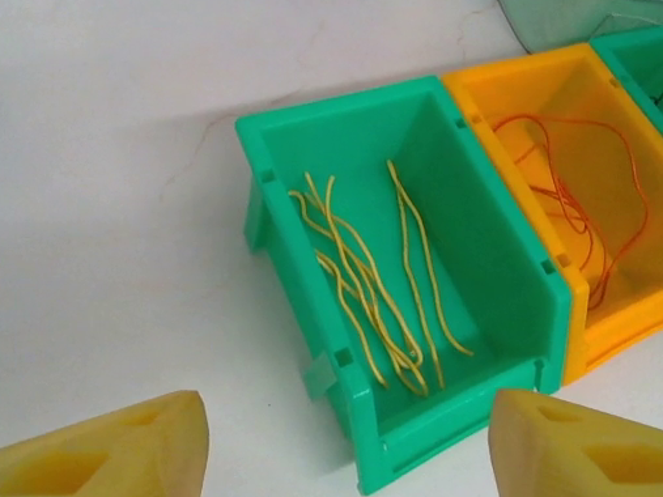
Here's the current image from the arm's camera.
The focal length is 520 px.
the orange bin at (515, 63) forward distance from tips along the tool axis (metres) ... 0.248
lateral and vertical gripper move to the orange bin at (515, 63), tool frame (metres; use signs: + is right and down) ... [+0.102, -0.027]
